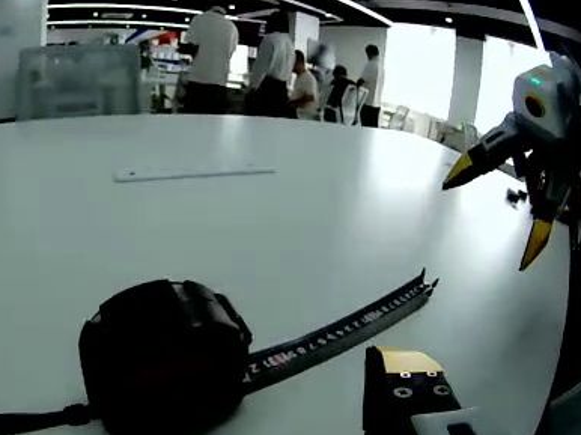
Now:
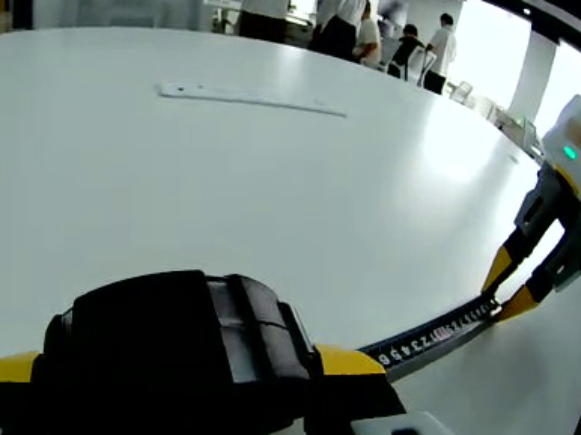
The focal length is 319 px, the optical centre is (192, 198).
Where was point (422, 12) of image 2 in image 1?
[347, 49]
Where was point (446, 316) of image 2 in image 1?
[375, 303]
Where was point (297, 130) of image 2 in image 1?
[236, 192]
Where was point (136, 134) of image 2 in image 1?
[106, 215]
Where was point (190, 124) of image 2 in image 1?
[148, 201]
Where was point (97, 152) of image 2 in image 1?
[78, 233]
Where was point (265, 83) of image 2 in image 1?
[211, 154]
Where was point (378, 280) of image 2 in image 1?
[315, 292]
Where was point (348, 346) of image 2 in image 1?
[297, 339]
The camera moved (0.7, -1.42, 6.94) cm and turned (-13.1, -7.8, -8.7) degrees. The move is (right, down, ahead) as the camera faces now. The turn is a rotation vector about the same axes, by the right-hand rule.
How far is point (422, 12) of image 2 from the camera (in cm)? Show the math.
Match in image 1: (347, 49)
Lens distortion: too large to triangulate
Estimated depth ≈ 426.2 cm
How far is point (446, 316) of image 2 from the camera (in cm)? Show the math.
Match in image 1: (375, 303)
Lens distortion: too large to triangulate
Estimated depth ≈ 15.8 cm
